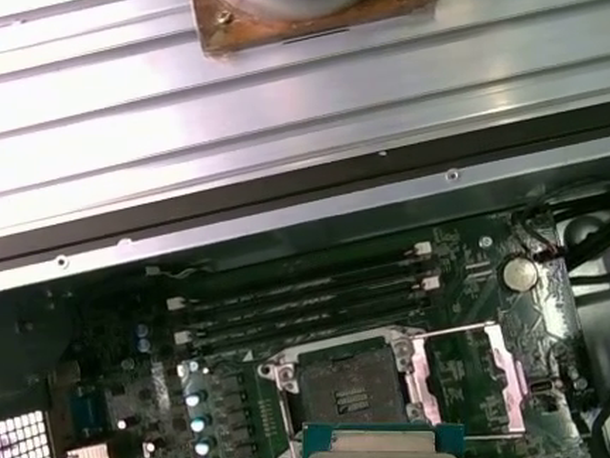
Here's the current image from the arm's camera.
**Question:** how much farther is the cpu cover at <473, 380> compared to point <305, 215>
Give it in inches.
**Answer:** 5.0

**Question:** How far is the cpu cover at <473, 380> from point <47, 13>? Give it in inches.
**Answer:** 14.5

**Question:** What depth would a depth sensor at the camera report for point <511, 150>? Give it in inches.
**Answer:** 7.4

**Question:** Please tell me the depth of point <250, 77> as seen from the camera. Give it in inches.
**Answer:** 15.2

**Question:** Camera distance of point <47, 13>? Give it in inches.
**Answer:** 15.9

